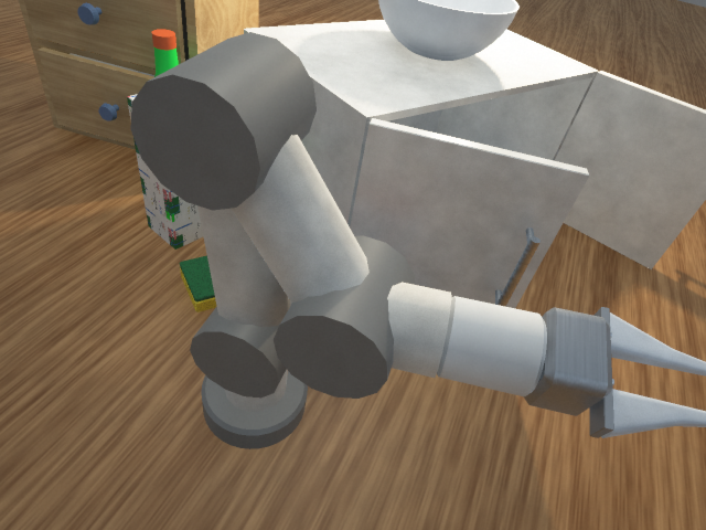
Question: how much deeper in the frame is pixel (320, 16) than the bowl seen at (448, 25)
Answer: It's 1.016 meters deeper.

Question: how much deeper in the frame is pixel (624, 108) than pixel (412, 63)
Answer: It's 0.099 meters deeper.

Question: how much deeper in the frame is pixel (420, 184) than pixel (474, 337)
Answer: It's 0.202 meters deeper.

